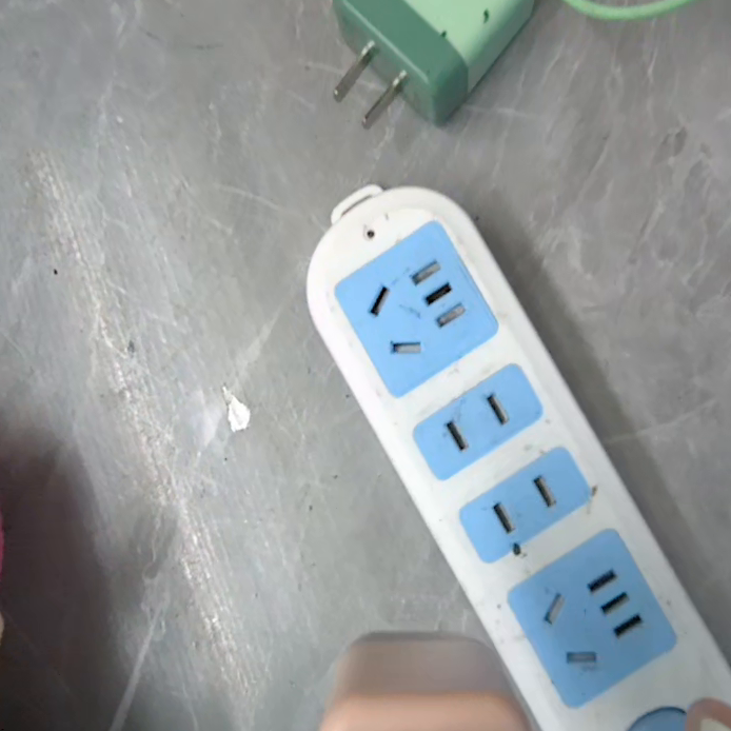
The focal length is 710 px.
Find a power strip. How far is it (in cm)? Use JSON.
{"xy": [468, 402], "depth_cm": 19.1}
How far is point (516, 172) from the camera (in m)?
0.220
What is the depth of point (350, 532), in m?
0.222
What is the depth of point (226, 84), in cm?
22.5
